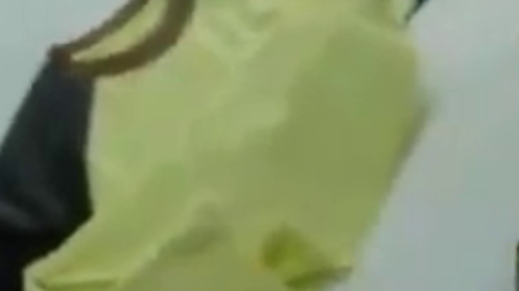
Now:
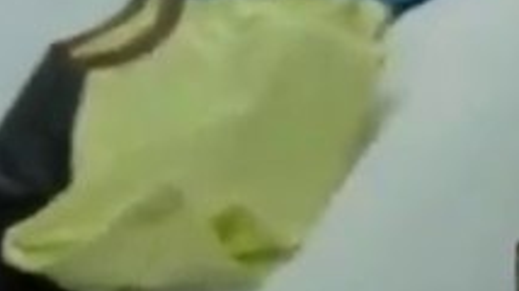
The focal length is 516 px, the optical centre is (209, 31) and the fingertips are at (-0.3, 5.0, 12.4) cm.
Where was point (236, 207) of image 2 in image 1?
[281, 228]
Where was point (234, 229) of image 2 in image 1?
[281, 253]
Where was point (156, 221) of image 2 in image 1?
[195, 252]
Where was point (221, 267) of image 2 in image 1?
out of view
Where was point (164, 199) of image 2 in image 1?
[201, 227]
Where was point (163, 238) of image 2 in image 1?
[205, 271]
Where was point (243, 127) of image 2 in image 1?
[275, 136]
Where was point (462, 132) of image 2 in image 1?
[503, 128]
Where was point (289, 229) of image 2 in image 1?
[339, 248]
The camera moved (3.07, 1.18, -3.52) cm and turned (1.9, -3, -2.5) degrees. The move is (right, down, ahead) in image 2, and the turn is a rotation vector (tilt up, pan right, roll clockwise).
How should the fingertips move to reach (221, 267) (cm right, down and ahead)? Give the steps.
Same point in image 1: out of view, so can't triangulate
Depth by eye ≈ 25.5 cm
Right of the camera ≈ 0.7 cm
Down from the camera ≈ 12.6 cm
Offset = (right, down, depth) - fingertips = (0.7, 12.6, 25.5) - (-0.3, 5.0, 12.4) = (1.0, 7.6, 13.1) cm
Between the fingers? no
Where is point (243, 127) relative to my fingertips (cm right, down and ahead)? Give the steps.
Same point in image 1: (275, 136)
Lens distortion: small
Without the rotation = (275, 136) rotated by (-1.9, 3, 2.5) degrees = (298, 158)
Parallax in x = 298 - 243 = 55 px
Pixels from centre = 298 - 209 = 89 px
Depth = (focal length · move right - pixels from centre · move ahead) / parallax = (516 · 3.07 - 89 · (-3.52)) / 55 = (1584.12 - (-313.28)) / 55 = 1897.4 / 55 = 34.5 cm
Right of the camera = (x - centre x) · depth / focal length = (243 - 209) · 34.5 / 516 = 2.3 cm
Down from the camera = (y - centre y) · depth / focal length = (127 - 31) · 34.5 / 516 = 6.4 cm
Offset = (right, down, depth) - fingertips = (2.3, 6.4, 34.5) - (-0.3, 5.0, 12.4) = (2.6, 1.4, 22.1) cm
Between the fingers? no
